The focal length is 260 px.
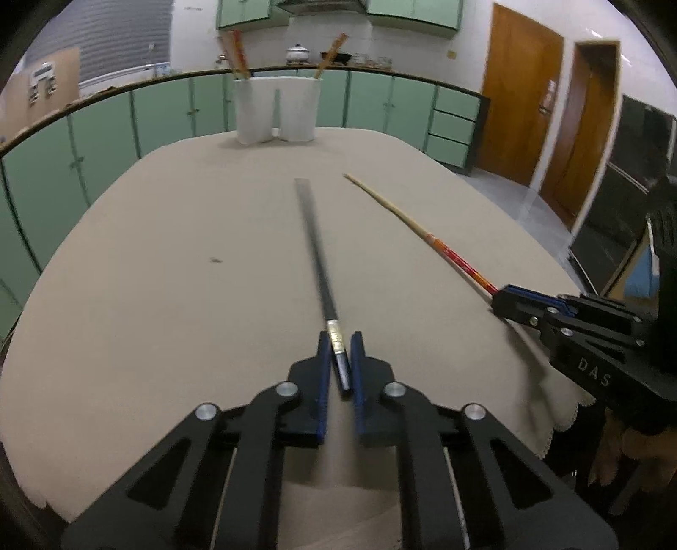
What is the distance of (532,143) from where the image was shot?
6.521 ft

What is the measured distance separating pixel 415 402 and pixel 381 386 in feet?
0.057

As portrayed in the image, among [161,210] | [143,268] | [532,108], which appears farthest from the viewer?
[532,108]

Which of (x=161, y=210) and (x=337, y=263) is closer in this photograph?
(x=337, y=263)

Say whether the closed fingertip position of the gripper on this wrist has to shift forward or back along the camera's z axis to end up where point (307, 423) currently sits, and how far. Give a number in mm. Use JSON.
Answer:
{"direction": "back", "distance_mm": 61}

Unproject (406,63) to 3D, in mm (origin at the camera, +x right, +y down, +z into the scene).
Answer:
(661, -2121, 1860)

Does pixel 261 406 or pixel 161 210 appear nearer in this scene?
pixel 261 406

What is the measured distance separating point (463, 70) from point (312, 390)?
2946 millimetres

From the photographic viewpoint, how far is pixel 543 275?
198 mm

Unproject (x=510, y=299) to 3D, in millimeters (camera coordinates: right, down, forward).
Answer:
(114, 14, 146)

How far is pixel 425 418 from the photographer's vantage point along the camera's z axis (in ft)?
0.213

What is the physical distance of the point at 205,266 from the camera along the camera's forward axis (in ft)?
0.538

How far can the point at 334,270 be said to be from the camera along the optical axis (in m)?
0.174

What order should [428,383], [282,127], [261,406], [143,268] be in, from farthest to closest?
1. [282,127]
2. [143,268]
3. [428,383]
4. [261,406]

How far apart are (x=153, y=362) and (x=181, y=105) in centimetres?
187.2

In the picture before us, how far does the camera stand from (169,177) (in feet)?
0.931

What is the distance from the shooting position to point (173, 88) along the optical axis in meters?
1.061

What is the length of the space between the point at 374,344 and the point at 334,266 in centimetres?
6.4

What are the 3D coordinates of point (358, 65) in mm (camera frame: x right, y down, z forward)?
(161, -1839, 1697)

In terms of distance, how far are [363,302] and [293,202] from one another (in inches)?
5.27

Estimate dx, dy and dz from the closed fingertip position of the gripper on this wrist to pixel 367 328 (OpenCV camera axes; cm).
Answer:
(1.5, -0.7, 1.1)

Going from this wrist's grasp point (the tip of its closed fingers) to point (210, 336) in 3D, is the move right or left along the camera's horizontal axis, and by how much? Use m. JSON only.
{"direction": "left", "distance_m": 0.069}

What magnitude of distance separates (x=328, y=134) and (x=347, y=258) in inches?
15.65

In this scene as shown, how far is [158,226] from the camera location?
0.644 ft

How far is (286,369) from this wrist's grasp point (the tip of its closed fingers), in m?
0.030

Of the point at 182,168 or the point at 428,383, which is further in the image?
the point at 182,168

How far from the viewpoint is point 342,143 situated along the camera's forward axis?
422mm
